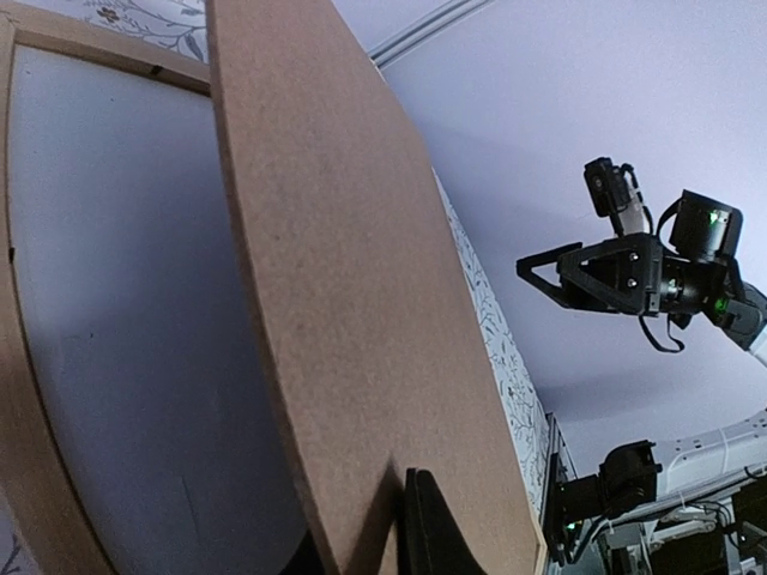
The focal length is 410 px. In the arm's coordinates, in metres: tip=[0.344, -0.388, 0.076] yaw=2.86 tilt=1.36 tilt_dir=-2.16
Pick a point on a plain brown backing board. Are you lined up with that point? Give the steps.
Plain brown backing board: pixel (381, 383)
Going straight down, the gripper lands at: (239, 504)
Gap right in the image ≈ -0.016 m (measured in the arm's xy plane; from this camera angle, the point appears right of the landing spot)
Gap up in the image ≈ 0.019 m
Image right, in the arm's axes = (cos(yaw), sin(yaw)) = (cos(2.86), sin(2.86)) = (-0.961, 0.278)
Image up, in the arm's axes = (-sin(yaw), cos(yaw)) = (-0.278, -0.961)
Move = gap right × image right + gap up × image up = -0.016 × (-0.961, 0.278) + 0.019 × (-0.278, -0.961) = (0.010, -0.023) m
Goal = tip + move = (0.344, -0.388) + (0.010, -0.023) = (0.354, -0.411) m
Length of the move = √(0.010² + (-0.023)²) = 0.025 m
Lined up (within 0.02 m)? 0.025 ≥ 0.02, so no
